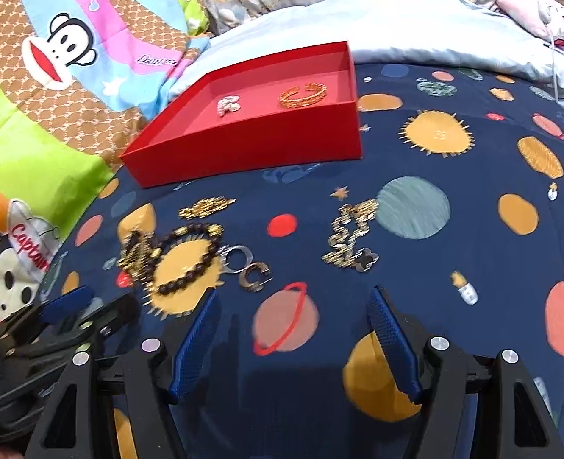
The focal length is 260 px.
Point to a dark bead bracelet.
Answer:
(192, 258)

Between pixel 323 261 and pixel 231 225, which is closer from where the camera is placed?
pixel 323 261

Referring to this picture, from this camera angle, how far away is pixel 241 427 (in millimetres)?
102

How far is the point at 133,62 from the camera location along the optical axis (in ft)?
1.511

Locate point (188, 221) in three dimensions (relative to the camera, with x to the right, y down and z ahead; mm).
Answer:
(-79, -7, 211)

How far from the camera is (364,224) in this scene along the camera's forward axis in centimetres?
15.8

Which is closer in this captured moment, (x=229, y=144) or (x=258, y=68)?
(x=229, y=144)

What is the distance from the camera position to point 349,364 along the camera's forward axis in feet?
0.362

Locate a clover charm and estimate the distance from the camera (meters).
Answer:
(365, 261), 0.143 meters

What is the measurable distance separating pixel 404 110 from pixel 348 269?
0.606ft

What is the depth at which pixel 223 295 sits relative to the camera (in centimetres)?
15.6

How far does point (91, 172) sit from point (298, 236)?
1.154 feet

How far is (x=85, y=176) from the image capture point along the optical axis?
0.311 m

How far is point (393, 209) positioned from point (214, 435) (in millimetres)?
170

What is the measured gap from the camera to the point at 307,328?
0.422ft

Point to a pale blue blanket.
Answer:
(441, 21)

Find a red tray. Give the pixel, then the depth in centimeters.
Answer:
(251,149), 20.7 centimeters

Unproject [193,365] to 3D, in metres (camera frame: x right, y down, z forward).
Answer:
(-0.031, 0.047, 0.079)

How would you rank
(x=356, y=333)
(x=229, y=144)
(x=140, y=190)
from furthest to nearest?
(x=140, y=190)
(x=229, y=144)
(x=356, y=333)

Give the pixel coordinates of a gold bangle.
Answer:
[303,94]

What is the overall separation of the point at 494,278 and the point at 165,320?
202mm

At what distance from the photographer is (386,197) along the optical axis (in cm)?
16.4

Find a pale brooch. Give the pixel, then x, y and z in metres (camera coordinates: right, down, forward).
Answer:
[229, 104], at (-0.077, -0.177, 0.338)
